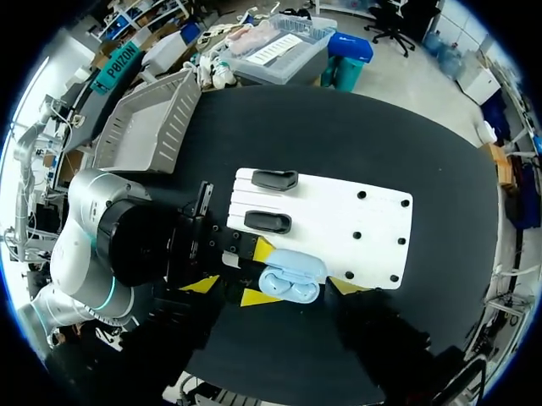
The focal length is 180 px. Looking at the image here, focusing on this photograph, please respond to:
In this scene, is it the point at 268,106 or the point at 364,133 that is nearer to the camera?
the point at 364,133

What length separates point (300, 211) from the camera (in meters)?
0.26

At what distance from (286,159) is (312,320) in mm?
268

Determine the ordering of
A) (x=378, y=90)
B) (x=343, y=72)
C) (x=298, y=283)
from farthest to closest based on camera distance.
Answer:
(x=378, y=90)
(x=343, y=72)
(x=298, y=283)

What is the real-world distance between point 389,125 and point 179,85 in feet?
1.36

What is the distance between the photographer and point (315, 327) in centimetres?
24.6

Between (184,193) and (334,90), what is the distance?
35.9 cm

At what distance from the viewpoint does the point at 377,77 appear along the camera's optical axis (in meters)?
1.02

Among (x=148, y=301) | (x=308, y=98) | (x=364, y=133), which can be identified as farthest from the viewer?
(x=148, y=301)

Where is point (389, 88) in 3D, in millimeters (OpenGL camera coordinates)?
(968, 1045, -992)

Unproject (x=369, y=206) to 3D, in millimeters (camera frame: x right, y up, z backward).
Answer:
(144, 8, -245)

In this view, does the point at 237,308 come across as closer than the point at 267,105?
Yes

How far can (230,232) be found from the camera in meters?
0.15

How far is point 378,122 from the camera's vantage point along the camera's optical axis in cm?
26.1

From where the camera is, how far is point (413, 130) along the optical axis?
0.809ft

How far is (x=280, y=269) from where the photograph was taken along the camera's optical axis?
0.443ft

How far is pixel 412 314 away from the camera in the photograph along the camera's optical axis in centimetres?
21.5

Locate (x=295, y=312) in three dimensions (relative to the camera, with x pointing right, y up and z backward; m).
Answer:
(0.033, -0.162, -0.255)

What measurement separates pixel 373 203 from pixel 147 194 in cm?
32.5

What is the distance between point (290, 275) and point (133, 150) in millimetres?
523

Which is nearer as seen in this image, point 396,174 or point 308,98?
point 396,174

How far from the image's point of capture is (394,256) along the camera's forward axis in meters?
0.23

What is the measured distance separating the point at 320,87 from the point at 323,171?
0.615 ft
